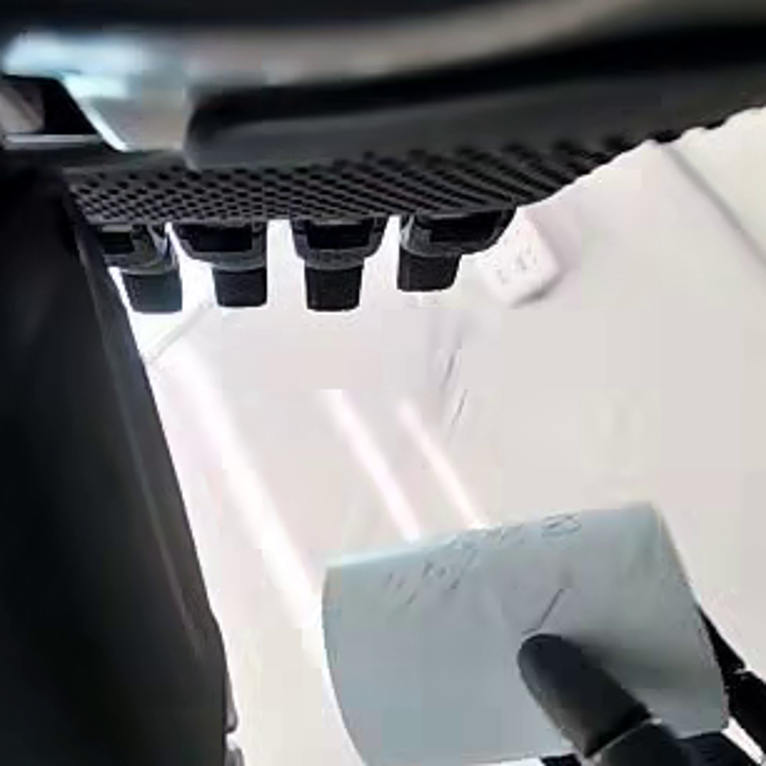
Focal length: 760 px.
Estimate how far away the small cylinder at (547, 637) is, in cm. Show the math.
Real size ≈ 11.1 cm
Opposite edges: (330, 671), (700, 614)
Size in the image = √((700 − 330)² + (671 − 614)²) = 374 px
Depth = focal length × real size ÷ size in the image = 760 × 11.1 ÷ 374 = 22.6 cm
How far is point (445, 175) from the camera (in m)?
0.075
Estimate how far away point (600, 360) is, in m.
0.784
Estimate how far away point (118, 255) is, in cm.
11.7
